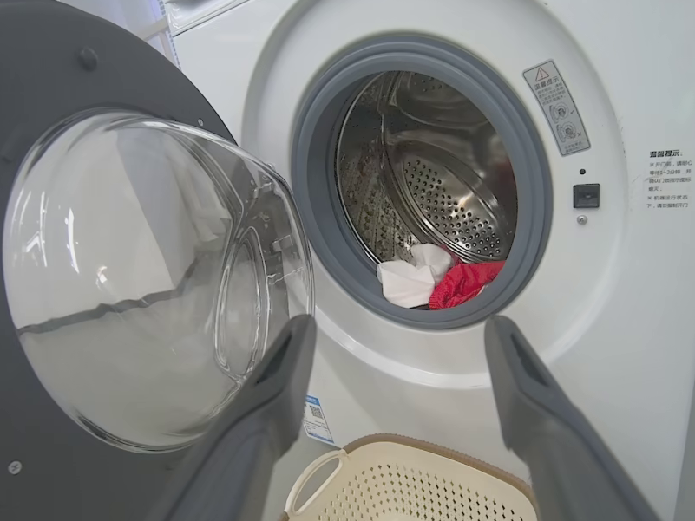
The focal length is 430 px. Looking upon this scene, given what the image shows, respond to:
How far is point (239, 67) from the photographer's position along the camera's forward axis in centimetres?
50.4

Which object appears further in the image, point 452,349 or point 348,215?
point 348,215

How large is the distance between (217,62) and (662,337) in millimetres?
553

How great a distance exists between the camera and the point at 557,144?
0.346m

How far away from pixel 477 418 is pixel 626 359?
0.196 meters

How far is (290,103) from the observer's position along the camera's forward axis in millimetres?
502

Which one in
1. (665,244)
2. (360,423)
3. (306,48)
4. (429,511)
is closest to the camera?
(665,244)

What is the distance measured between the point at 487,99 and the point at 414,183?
1.401 feet

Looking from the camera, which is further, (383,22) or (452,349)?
(452,349)

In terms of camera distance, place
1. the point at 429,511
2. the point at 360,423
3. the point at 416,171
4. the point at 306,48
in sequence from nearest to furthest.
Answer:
the point at 306,48, the point at 429,511, the point at 360,423, the point at 416,171

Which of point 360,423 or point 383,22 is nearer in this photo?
point 383,22

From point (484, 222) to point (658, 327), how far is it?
1.447 feet

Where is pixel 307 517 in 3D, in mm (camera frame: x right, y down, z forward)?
(-46, 305, 510)

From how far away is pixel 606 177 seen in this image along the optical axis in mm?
333

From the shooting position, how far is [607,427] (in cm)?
40.3

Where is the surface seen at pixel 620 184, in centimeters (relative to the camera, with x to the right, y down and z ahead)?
(22.2, -6.2, 32.4)

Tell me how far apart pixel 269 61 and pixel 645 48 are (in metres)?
0.373

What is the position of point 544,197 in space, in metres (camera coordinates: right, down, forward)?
(0.177, -0.057, 0.367)

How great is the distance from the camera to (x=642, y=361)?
357 mm

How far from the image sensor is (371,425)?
2.096ft

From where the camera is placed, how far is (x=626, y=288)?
34.2cm

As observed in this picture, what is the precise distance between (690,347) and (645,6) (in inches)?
10.57

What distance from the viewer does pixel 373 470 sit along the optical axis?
1.893ft
